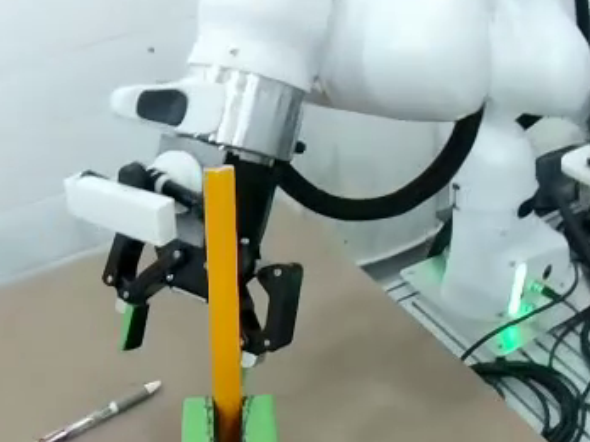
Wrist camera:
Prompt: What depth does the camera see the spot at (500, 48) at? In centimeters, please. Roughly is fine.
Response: 60 centimeters.

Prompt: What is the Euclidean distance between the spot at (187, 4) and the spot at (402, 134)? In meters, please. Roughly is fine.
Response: 0.77 meters.

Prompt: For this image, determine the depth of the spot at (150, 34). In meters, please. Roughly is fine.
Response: 1.48 meters.

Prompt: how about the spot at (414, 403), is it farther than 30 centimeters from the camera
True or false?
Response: True.

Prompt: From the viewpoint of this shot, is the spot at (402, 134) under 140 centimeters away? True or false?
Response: False.

